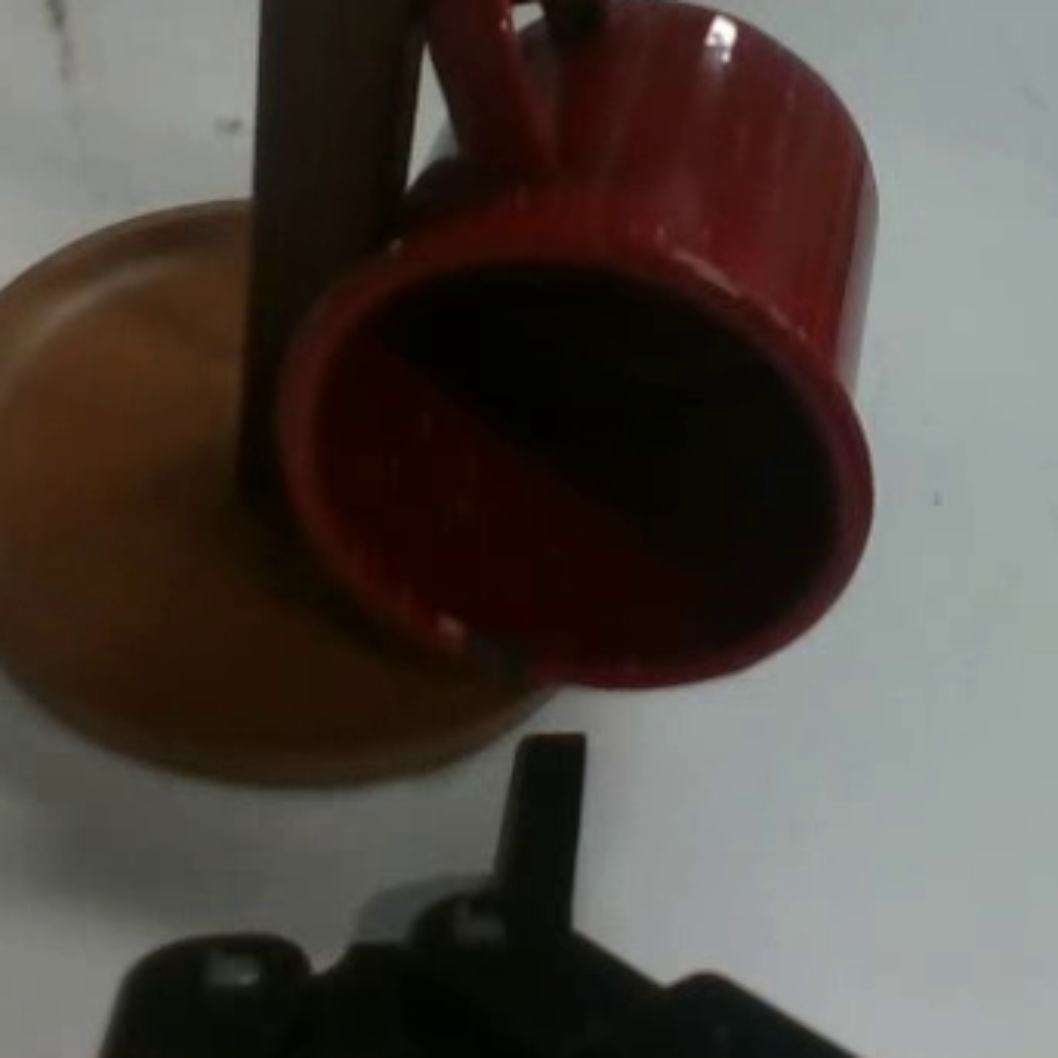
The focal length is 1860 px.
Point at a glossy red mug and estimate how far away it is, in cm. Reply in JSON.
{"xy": [621, 380], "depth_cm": 38.5}
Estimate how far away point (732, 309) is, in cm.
28.8
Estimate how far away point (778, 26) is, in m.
0.56
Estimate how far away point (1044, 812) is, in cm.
40.0
